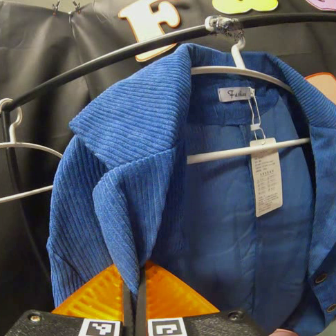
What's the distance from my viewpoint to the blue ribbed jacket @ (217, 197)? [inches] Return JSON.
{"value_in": 8.0}
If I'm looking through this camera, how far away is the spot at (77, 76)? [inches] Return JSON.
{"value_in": 9.7}
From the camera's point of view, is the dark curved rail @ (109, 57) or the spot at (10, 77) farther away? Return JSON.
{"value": "spot at (10, 77)"}
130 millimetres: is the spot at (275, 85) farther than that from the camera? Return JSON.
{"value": true}
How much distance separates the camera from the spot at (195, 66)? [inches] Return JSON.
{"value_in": 7.0}
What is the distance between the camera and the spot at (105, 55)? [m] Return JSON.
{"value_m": 0.230}
